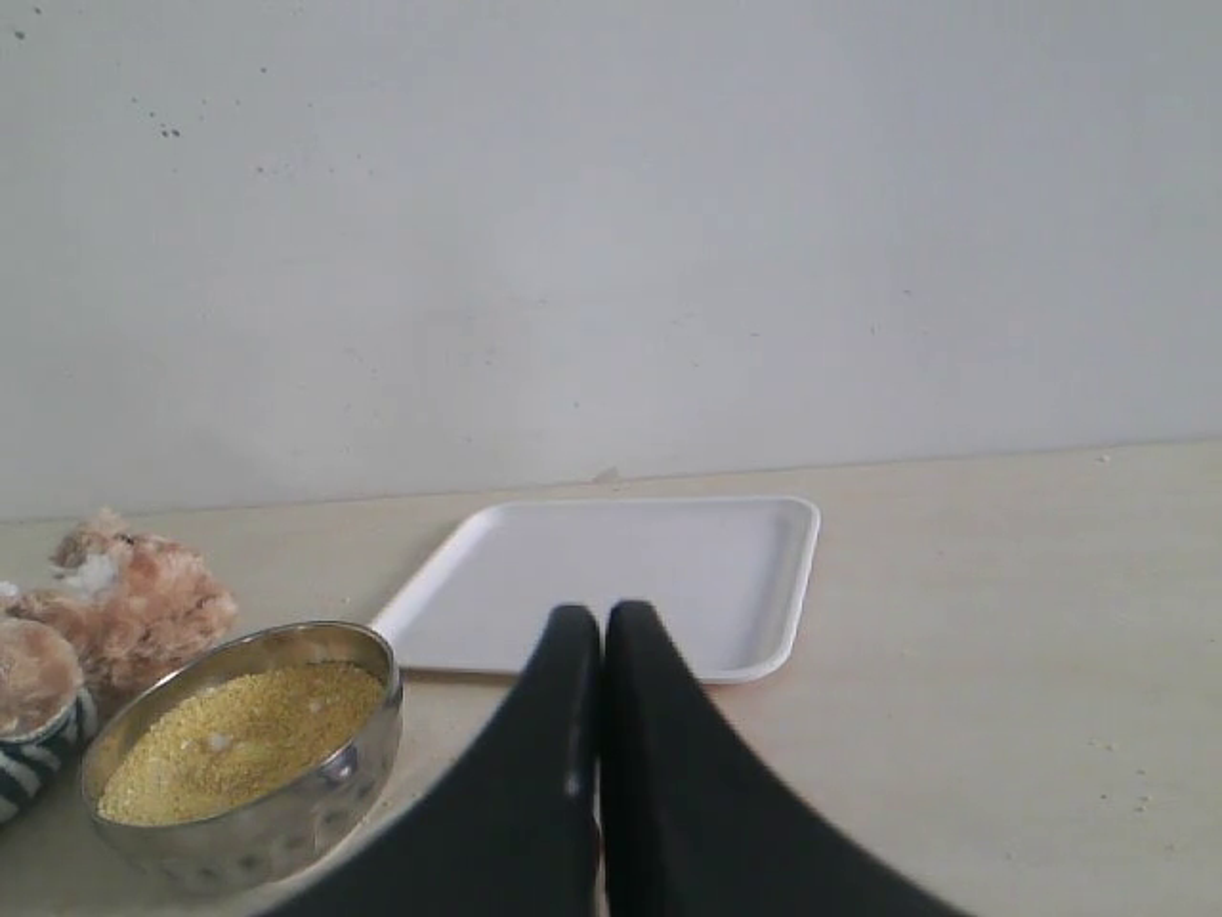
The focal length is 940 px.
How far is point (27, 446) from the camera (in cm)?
83.7
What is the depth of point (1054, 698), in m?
0.427
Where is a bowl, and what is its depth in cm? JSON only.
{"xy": [260, 841], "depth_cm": 37.7}
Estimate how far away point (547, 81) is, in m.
0.603
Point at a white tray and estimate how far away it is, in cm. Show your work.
Location: (718, 564)
Edge pixels: (403, 589), (804, 589)
Size in pixels = 804 − 403 = 401 px
Actual size ≈ 25.8 cm
Distance from the camera = focal length × actual size / size in pixels = 940 × 25.8 / 401 = 60.5 cm
